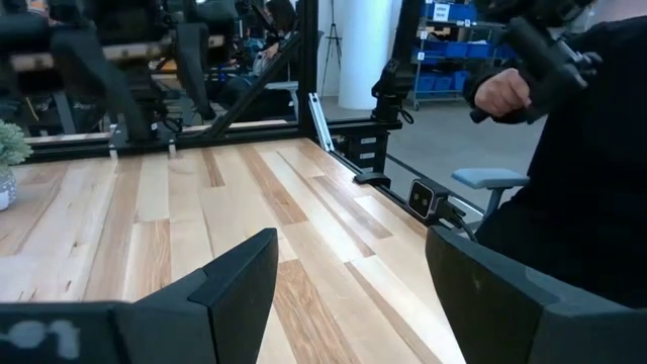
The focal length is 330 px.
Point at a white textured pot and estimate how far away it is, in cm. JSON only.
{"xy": [7, 180], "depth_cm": 43.6}
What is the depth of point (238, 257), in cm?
8.2
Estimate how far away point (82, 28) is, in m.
0.25
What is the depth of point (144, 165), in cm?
61.4
